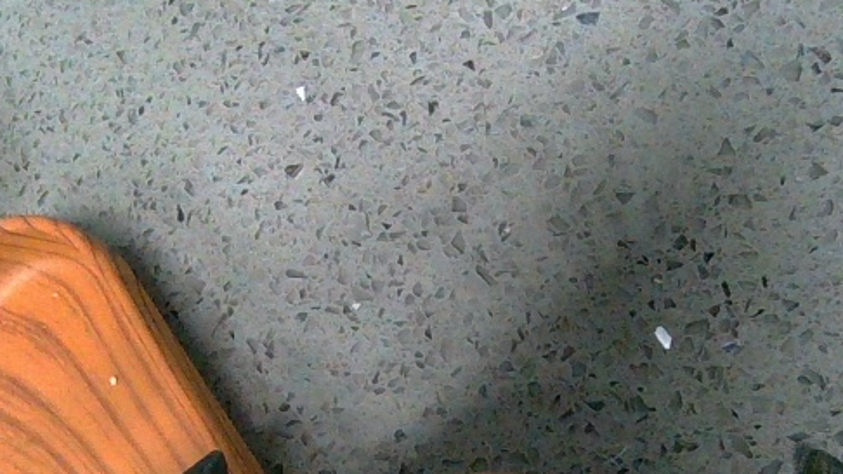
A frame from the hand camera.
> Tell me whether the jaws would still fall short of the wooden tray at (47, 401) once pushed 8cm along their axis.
no
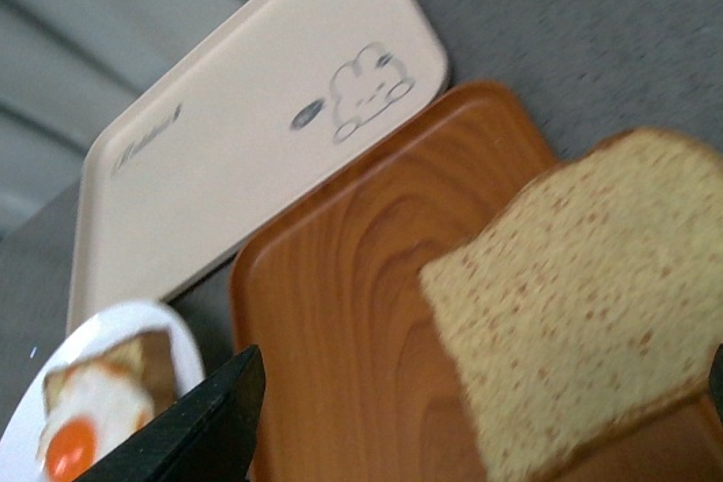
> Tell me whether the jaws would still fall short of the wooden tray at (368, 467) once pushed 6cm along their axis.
yes
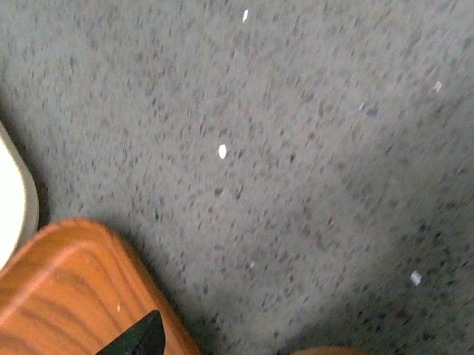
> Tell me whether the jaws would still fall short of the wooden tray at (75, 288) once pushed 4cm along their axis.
yes
